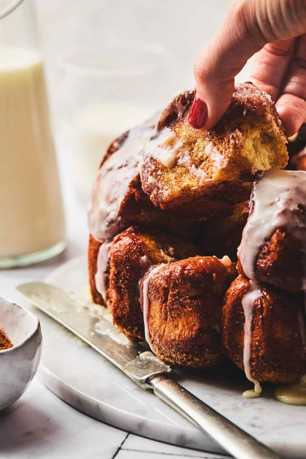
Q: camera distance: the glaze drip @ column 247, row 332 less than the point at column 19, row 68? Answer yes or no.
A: yes
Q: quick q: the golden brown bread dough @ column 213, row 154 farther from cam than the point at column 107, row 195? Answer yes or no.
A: no
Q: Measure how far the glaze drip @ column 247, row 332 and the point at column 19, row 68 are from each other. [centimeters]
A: 22.1 cm
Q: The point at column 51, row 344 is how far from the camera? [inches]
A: 15.7 in
